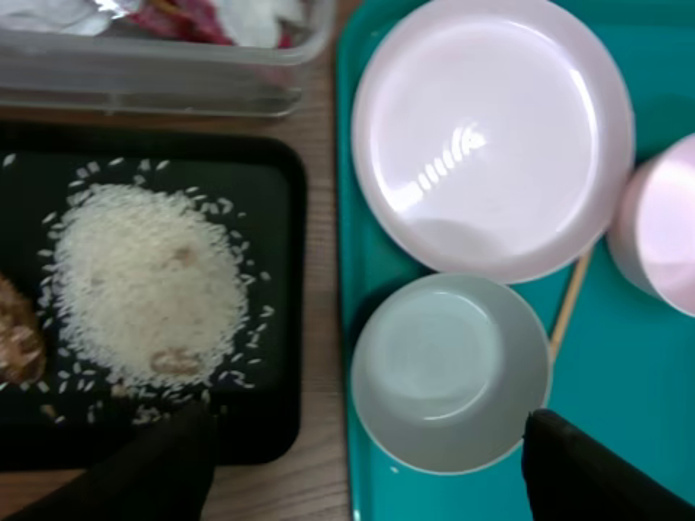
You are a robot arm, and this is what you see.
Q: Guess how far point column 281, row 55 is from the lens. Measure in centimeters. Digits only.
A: 19.8
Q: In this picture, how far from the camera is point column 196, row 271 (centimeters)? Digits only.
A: 29.3
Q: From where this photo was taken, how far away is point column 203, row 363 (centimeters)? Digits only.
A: 30.1
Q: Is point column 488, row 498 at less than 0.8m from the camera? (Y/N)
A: Y
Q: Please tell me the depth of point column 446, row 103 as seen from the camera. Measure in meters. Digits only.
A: 0.305
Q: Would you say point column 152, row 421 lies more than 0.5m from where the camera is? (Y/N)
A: N
